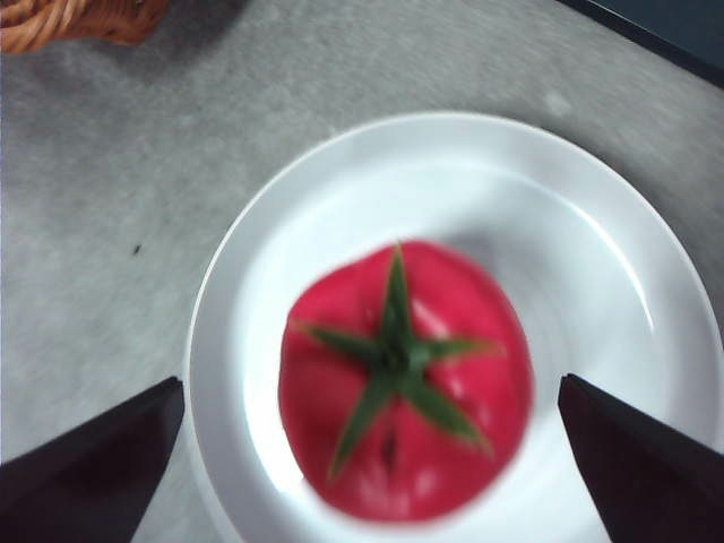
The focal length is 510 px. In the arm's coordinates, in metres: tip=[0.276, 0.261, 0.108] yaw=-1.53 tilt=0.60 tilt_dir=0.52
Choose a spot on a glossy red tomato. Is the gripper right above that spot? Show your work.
Glossy red tomato: at (405, 376)
Going straight down, the gripper lands at: (387, 389)
Offset right in the picture ≈ 0.004 m
Offset up in the picture ≈ 0.003 m
Picture right, in the arm's axes = (cos(yaw), sin(yaw)) = (cos(-1.53), sin(-1.53)) = (0.041, -0.999)
Picture up, in the arm's axes = (-sin(yaw), cos(yaw)) = (0.999, 0.041)
Move = offset right × picture right + offset up × picture up = 0.004 × (0.041, -0.999) + 0.003 × (0.999, 0.041) = (0.003, -0.004) m
Goal = tip + move = (0.276, 0.261) + (0.003, -0.004) = (0.279, 0.257) m
Length of the move = √(0.003² + (-0.004)²) = 0.005 m
Lined up (within 0.02 m)? 0.005 < 0.02, so yes
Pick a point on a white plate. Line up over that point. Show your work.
White plate: at (283, 226)
Going straight down, the gripper lands at: (387, 389)
Offset right in the picture ≈ -0.058 m
Offset up in the picture ≈ 0.058 m
Picture right, in the arm's axes = (cos(yaw), sin(yaw)) = (cos(-1.53), sin(-1.53)) = (0.041, -0.999)
Picture up, in the arm's axes = (-sin(yaw), cos(yaw)) = (0.999, 0.041)
Move = offset right × picture right + offset up × picture up = -0.058 × (0.041, -0.999) + 0.058 × (0.999, 0.041) = (0.056, 0.060) m
Goal = tip + move = (0.276, 0.261) + (0.056, 0.060) = (0.332, 0.321) m
Length of the move = √(0.056² + 0.060²) = 0.082 m
Lined up already (within 0.02 m)? 0.082 ≥ 0.02, so no
